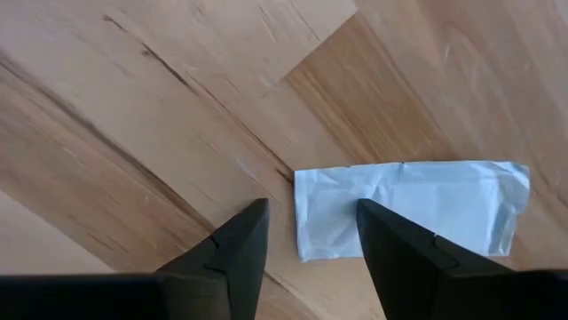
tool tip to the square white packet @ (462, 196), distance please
Something like 5.6 centimetres.
